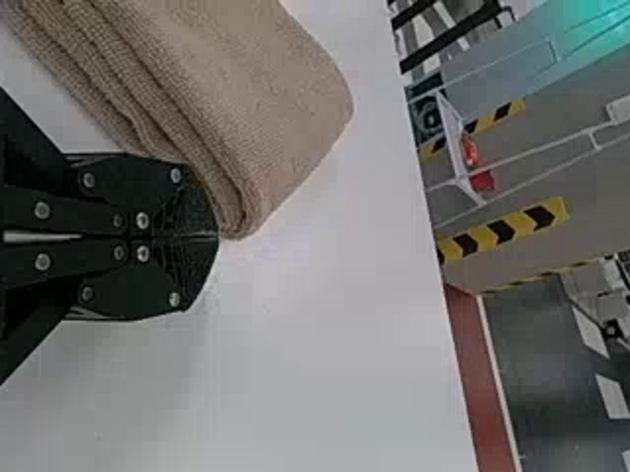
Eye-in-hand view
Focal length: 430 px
> Range to pixel (172, 65)?
1) 22 centimetres 2) 32 centimetres 3) 15 centimetres 4) 10 centimetres
1) 22 centimetres
> Checking: how far is pixel (69, 189) from my camera right now?
1) 56 centimetres 2) 15 centimetres 3) 37 centimetres 4) 24 centimetres
2) 15 centimetres
> Depth of pixel (24, 207) from the viewer?
1) 27 centimetres 2) 6 centimetres 3) 13 centimetres
3) 13 centimetres
> For this image, determine the depth of pixel (337, 327).
1) 21 centimetres 2) 30 centimetres
2) 30 centimetres
> Can you see whether pixel (495, 451) or pixel (544, 156) is farther from the camera?
1) pixel (495, 451) 2) pixel (544, 156)
1) pixel (495, 451)
> Work out how far pixel (487, 445) is from the camera's viewpoint.
1) 230 centimetres 2) 502 centimetres 3) 105 centimetres
1) 230 centimetres
